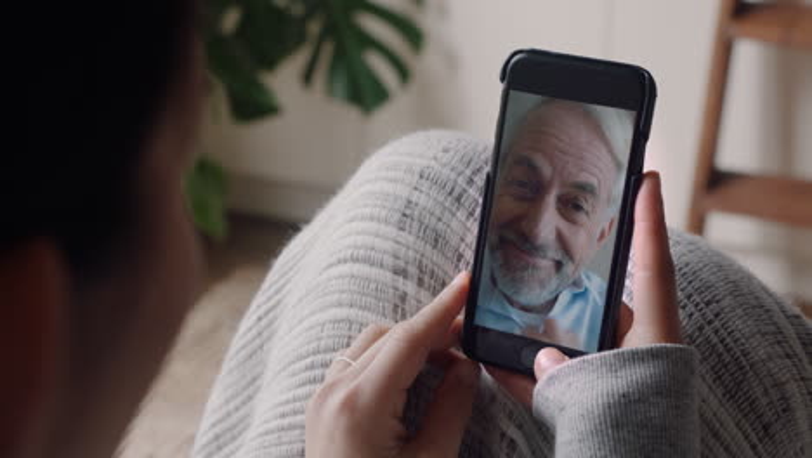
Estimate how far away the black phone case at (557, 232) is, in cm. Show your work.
Edges: (580, 56), (531, 376)
Physical span ≈ 18.3 cm
Apparent span = √((580 − 531)² + (376 − 56)²) = 324 px
Focal length ≈ 1090 px
Distance from the camera = focal length × physical span ÷ apparent span = 1090 × 18.3 ÷ 324 = 61.6 cm
